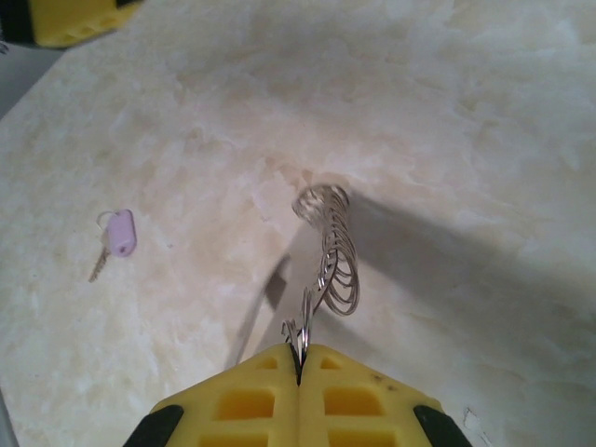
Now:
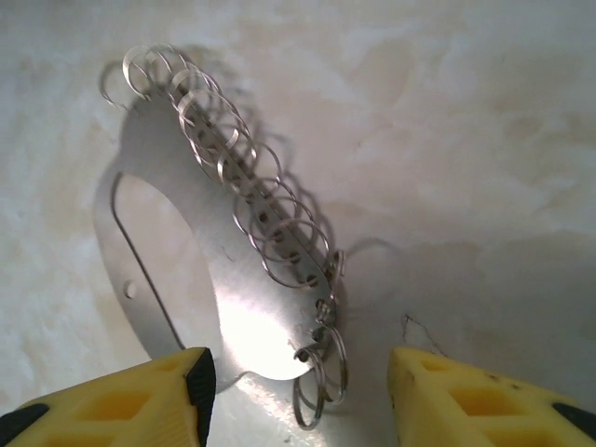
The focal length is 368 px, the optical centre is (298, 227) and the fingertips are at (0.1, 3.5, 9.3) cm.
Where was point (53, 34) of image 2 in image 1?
[225, 121]
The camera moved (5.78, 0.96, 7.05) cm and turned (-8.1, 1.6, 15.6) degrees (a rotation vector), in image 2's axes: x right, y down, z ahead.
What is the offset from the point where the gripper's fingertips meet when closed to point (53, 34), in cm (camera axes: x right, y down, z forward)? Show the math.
Match in image 1: (225, 121)
Lens distortion: small
Without the rotation = (225, 121) rotated by (8.1, -1.6, -15.6) degrees = (176, 88)
Shift in x = 176 - 53 = 123 px
Pixels from centre = 176 - 298 = -122 px
Depth = (focal length · move right - pixels from centre · move ahead) / shift = (368 · 5.78 - (-122) · 7.05) / 123 = (2127.04 - (-860.1)) / 123 = 2987.14 / 123 = 24.3 cm
Right of the camera ≈ -16.4 cm
Down from the camera ≈ -12.9 cm
Offset = (right, down, depth) - fingertips = (-16.4, -12.9, 24.3) - (0.1, 3.5, 9.3) = (-16.5, -16.4, 15.0) cm
Between the fingers? no
